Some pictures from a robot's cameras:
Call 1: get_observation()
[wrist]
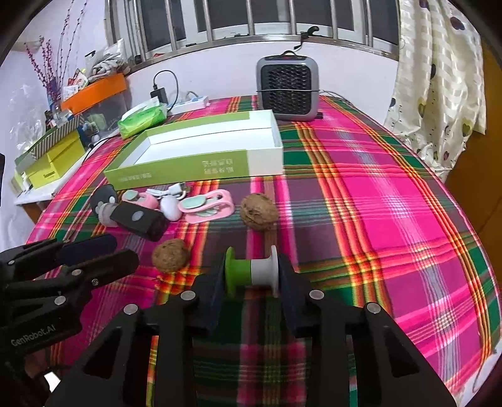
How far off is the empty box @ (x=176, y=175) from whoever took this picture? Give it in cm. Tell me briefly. Roughly 21.6 cm from the viewpoint.
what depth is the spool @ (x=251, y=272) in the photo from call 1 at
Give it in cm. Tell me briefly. It's 10.8 cm away.
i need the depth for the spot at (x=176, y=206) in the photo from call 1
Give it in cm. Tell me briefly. Depth: 17.2 cm.
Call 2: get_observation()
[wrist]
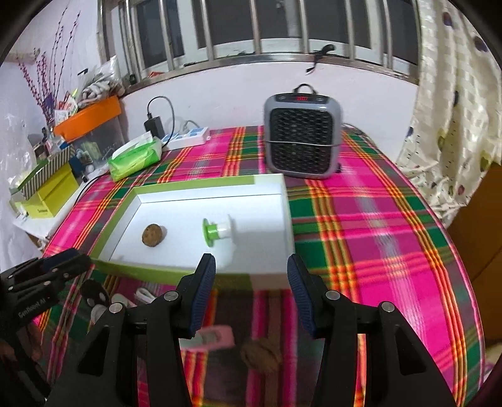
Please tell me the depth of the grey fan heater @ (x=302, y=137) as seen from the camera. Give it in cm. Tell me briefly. 25.2 cm from the camera.
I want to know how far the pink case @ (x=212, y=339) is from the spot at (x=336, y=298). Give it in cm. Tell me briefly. Looks like 10.7 cm.
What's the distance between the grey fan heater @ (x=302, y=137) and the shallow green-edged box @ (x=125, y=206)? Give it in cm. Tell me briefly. Around 28.5 cm.
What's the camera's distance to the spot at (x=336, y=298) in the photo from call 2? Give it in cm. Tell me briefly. It's about 7.2 cm away.
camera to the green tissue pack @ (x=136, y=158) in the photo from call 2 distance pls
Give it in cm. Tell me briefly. It's roughly 38.3 cm from the lens.
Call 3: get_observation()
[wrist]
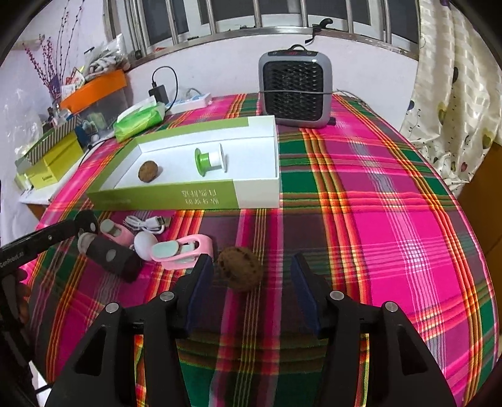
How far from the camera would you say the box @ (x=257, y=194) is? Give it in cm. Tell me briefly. Looks like 16.4 cm.
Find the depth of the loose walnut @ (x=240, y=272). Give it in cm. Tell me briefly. The depth is 11.4 cm.
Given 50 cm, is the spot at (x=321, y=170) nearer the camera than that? Yes
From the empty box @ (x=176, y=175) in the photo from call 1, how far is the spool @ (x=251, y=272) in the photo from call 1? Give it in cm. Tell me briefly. My estimate is 15.9 cm.
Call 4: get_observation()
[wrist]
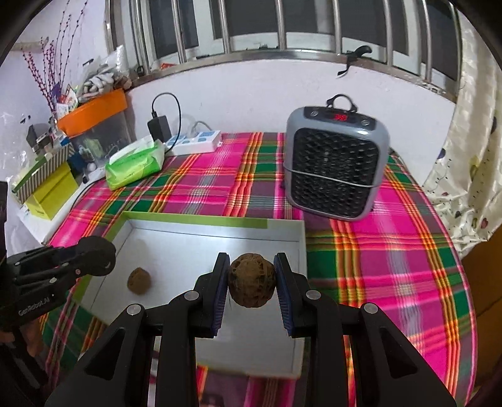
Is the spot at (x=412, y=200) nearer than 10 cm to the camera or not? No
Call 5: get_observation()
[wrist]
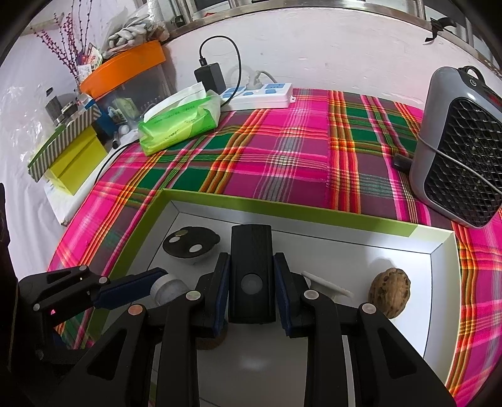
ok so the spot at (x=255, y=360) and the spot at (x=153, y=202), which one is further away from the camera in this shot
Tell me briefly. The spot at (x=153, y=202) is further.
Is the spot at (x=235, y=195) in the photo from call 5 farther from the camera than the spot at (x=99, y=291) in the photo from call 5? Yes
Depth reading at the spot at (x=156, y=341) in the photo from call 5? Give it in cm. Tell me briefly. 6.4 cm from the camera.
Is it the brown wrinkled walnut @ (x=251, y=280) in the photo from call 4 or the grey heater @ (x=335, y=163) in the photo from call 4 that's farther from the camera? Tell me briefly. Looks like the grey heater.
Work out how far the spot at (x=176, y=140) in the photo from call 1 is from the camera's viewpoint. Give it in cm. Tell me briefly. Looks like 32.4 cm.
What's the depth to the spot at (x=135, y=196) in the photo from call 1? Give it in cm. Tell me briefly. I'd say 18.2 cm.
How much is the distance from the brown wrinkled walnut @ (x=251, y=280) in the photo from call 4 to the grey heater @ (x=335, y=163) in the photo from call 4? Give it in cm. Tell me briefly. It's about 14.6 cm.
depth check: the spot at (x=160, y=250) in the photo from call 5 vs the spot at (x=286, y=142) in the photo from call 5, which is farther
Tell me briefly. The spot at (x=286, y=142) in the photo from call 5, it's more distant.
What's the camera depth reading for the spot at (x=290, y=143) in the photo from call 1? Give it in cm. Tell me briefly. The spot at (x=290, y=143) in the photo from call 1 sits about 26.9 cm away.
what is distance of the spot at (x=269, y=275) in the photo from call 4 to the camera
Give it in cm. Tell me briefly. Depth: 10.4 cm.
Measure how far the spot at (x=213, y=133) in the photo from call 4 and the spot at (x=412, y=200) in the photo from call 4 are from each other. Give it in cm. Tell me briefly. That's roughly 44.2 cm.
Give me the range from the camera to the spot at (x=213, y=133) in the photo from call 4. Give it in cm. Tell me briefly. 42.8 cm, roughly.
